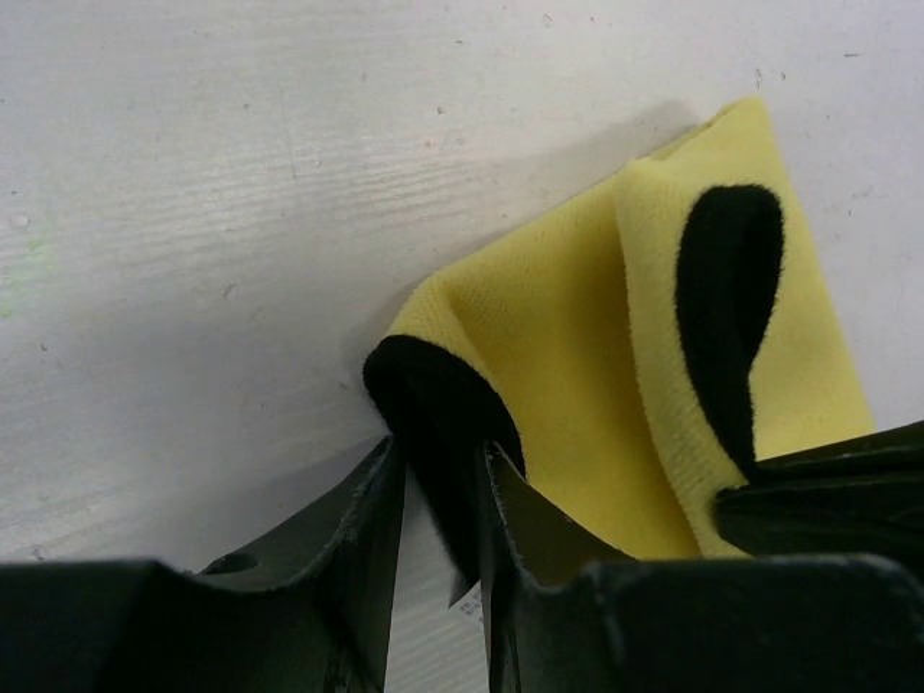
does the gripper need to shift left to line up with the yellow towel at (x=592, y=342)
no

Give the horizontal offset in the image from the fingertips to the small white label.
0.3 in to the right, more or less.

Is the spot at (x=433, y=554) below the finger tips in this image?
Yes.

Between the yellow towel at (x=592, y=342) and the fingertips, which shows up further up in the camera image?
In the camera image, the yellow towel at (x=592, y=342) appears further up.

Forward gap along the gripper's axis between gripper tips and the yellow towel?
Roughly 1.3 in ahead of the tips.

